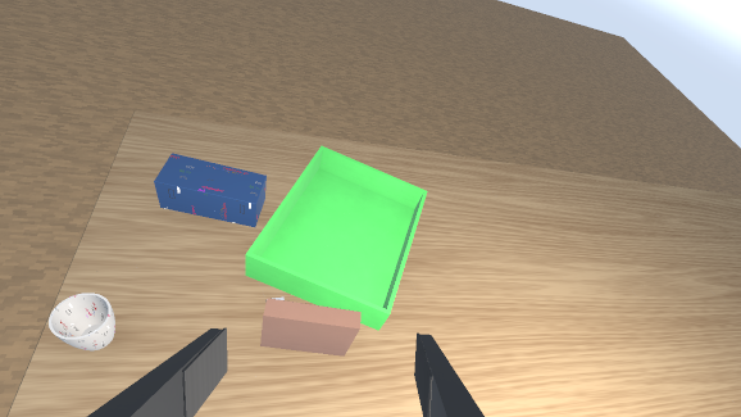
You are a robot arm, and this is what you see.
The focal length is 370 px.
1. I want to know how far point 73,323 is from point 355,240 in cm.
41.9 cm
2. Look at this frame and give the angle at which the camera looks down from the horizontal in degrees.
46°
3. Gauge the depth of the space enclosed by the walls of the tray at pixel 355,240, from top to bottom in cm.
5.3 cm
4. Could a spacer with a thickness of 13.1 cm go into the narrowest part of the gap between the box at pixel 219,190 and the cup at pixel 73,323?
Yes
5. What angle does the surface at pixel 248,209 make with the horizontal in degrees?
89°
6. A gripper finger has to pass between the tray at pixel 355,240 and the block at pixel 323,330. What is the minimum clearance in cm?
3.7 cm
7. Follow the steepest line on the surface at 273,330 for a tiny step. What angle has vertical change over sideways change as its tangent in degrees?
90°
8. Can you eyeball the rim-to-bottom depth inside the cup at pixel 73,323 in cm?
6.2 cm
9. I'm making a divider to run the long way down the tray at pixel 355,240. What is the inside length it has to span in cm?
28.3 cm
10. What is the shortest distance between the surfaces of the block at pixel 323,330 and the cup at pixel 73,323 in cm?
17.5 cm
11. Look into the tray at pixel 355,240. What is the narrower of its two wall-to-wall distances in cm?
21.9 cm
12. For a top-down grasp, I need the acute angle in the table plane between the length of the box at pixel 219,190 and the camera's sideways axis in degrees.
4°
